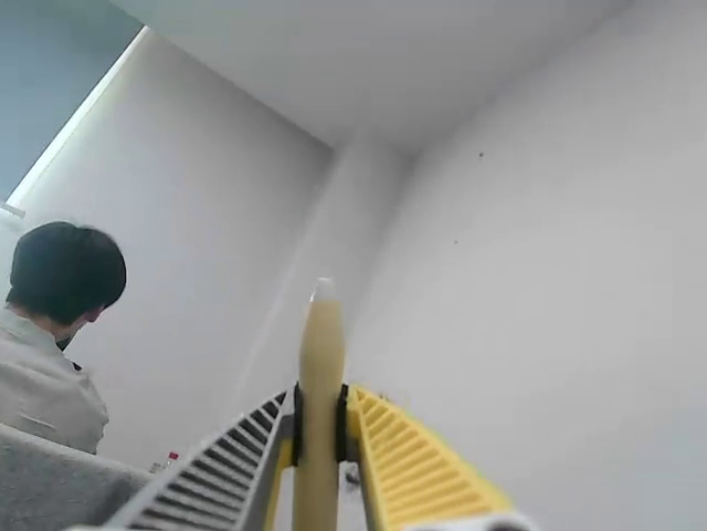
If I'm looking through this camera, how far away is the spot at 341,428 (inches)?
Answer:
~4.8 inches.
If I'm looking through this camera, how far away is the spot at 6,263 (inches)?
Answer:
~82.0 inches.
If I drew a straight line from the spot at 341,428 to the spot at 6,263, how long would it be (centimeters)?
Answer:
~243.5 centimeters.
